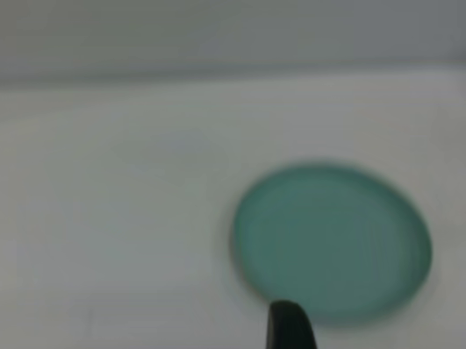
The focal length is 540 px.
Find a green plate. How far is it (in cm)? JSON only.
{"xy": [328, 240], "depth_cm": 55.7}
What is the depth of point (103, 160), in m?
0.631
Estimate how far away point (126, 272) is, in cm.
54.0
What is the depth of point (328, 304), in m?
0.512
